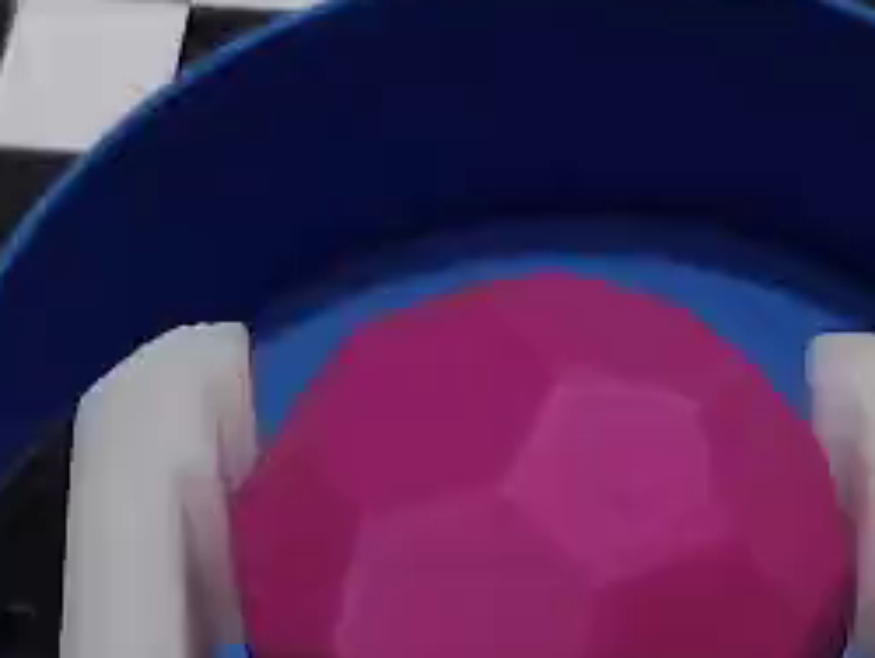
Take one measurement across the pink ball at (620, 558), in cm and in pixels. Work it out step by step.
Actual size ~ 3.4 cm
Endpoints: (247, 621), (845, 521)
Apparent size = sqrt((845 - 247)**2 + (621 - 521)**2) = 606 px
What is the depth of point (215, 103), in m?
0.157
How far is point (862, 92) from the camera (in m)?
0.169
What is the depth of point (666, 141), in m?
0.184
